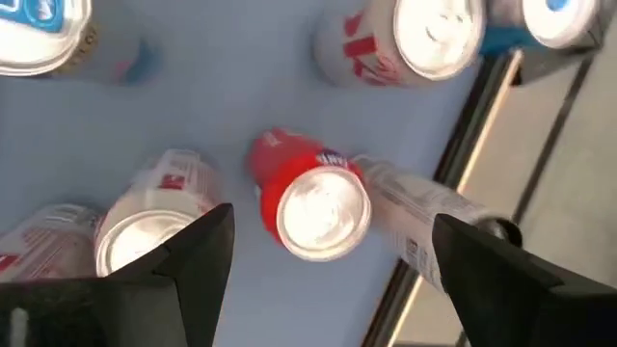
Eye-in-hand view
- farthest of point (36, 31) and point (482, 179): Point (482, 179)
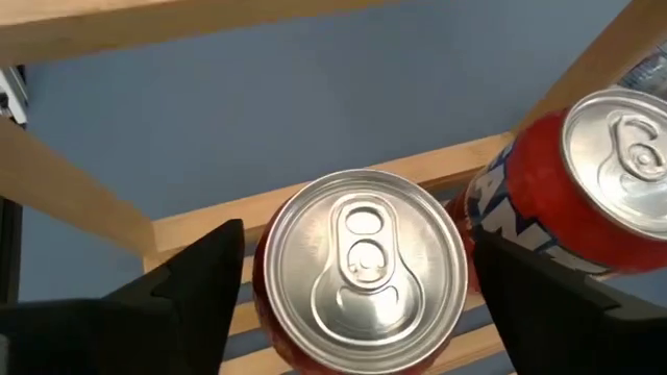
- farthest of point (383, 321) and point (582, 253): Point (582, 253)
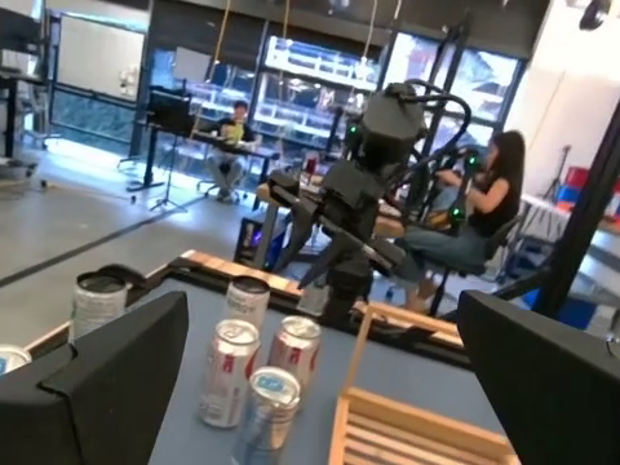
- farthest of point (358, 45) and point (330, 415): Point (358, 45)
